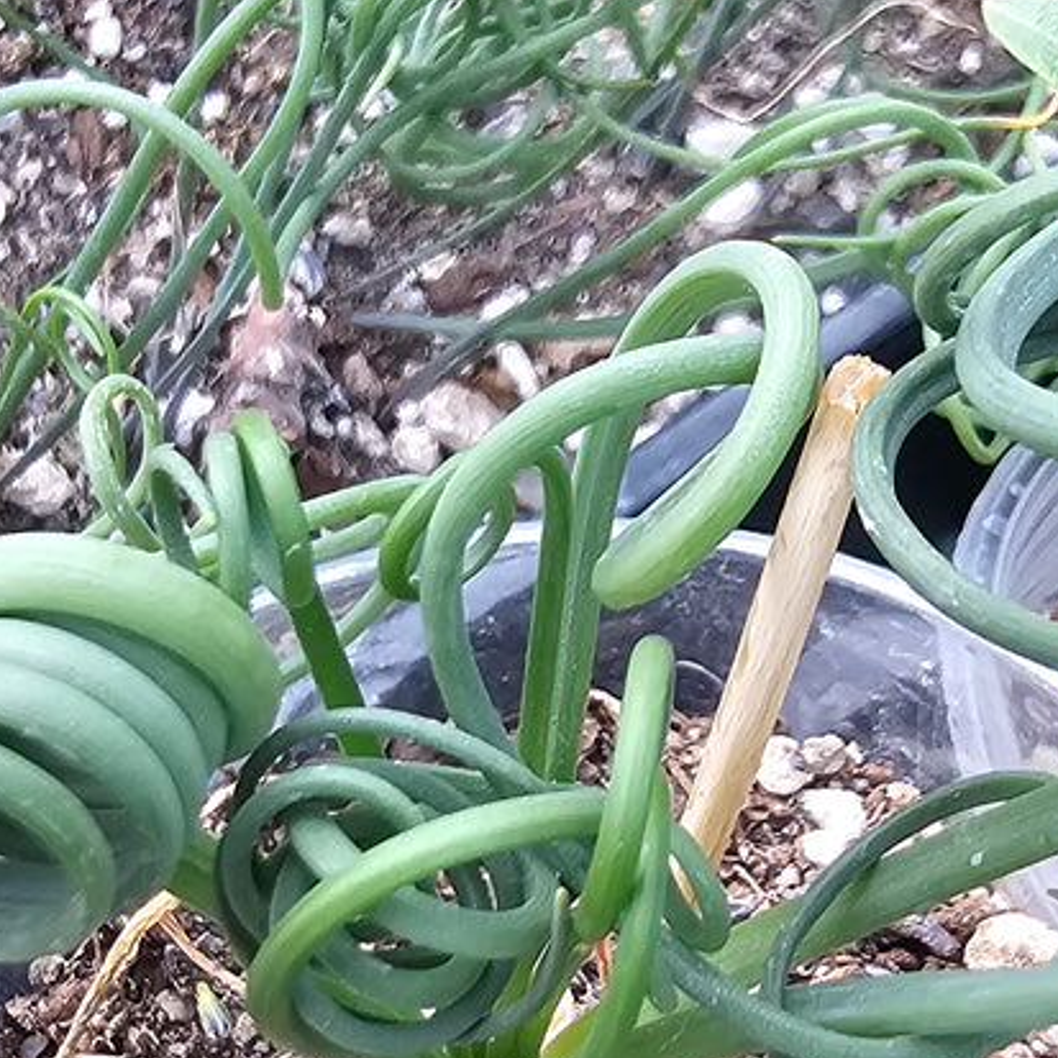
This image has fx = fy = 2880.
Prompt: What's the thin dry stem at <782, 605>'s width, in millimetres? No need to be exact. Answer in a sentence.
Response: The thin dry stem at <782, 605> is approximately 4mm in width.

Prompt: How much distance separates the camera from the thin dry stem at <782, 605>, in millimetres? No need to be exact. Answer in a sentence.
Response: From where the picture was taken, the thin dry stem at <782, 605> is about 163mm away.

